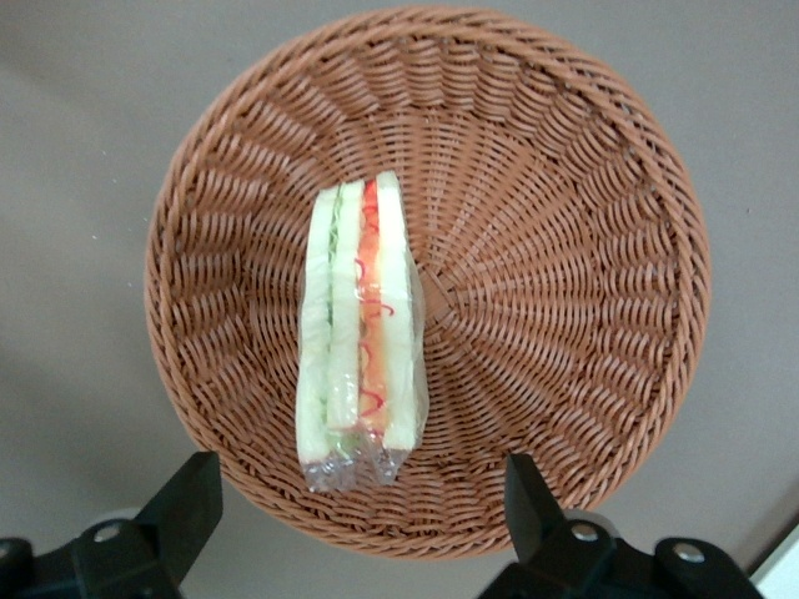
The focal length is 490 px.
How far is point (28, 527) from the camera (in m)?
0.35
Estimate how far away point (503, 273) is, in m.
0.28
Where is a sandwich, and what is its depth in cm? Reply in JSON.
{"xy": [360, 332], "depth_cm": 20.8}
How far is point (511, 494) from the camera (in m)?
0.14
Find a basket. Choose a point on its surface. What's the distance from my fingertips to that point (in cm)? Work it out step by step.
Where the fingertips would meet: pixel (366, 461), depth: about 16.3 cm
Basket: pixel (562, 273), depth: about 28.0 cm
Forward = object depth - fingertip depth = 28.0 - 16.3 = 11.7 cm
Right of the fingertips: about 10.4 cm
Down from the fingertips: about -7.1 cm
Total distance = sqrt(forward^2 + right^2 + down^2) = sqrt(11.7^2 + 10.4^2 + (-7.1)^2) = 17.2 cm
